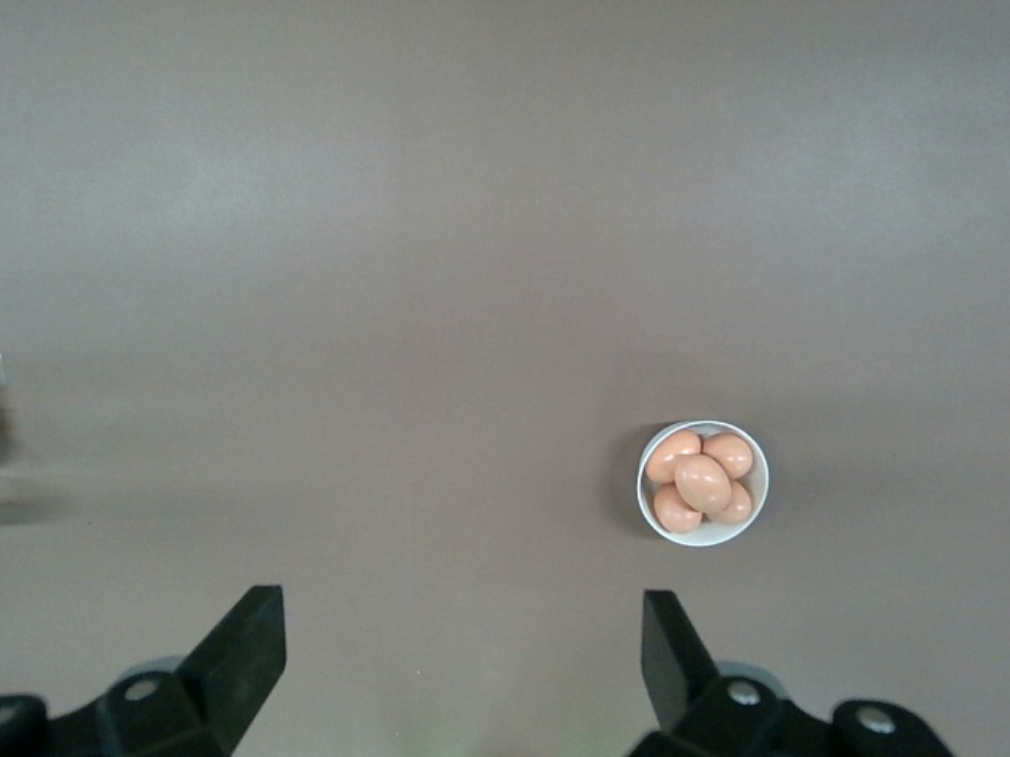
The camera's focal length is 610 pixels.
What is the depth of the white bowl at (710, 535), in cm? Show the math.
Actual size ≈ 11.6 cm
Edge pixels: (638, 484), (767, 484)
Size in the image = 767 - 638 = 129 px
Distance = focal length × actual size / size in the image = 610 × 11.6 / 129 = 54.9 cm
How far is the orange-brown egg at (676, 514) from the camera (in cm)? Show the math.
Actual size ≈ 4.4 cm
Edge pixels: (656, 493), (691, 530)
Size in the image = √((691 - 656)² + (530 - 493)²) = 51 px
Distance = focal length × actual size / size in the image = 610 × 4.4 / 51 = 52.6 cm
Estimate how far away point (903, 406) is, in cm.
57.9
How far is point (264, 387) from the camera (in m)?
0.572
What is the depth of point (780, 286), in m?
0.557
